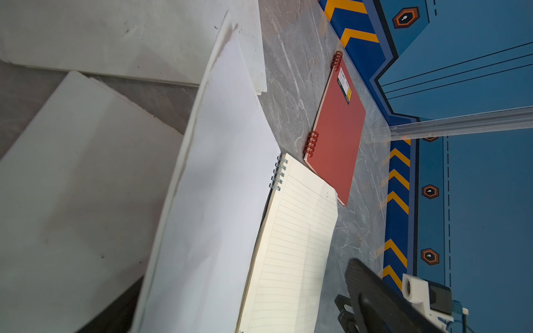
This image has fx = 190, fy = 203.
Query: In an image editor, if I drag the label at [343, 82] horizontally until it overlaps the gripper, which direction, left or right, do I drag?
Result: Left.
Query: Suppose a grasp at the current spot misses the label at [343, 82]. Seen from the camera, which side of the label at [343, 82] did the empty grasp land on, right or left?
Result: Left.
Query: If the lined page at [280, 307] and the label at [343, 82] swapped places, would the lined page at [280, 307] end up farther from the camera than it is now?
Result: Yes.
